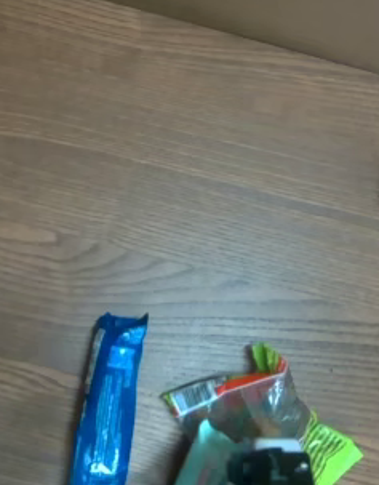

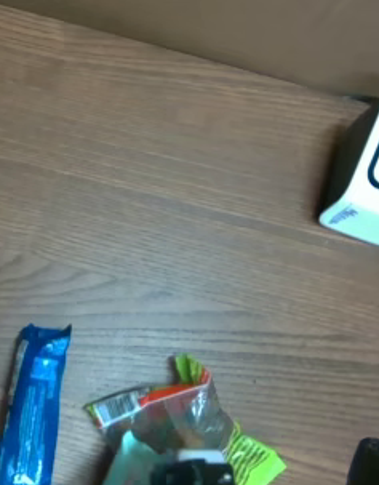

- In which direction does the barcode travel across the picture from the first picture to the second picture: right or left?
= left
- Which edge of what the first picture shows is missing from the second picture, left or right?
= left
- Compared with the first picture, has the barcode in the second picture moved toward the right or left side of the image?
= left
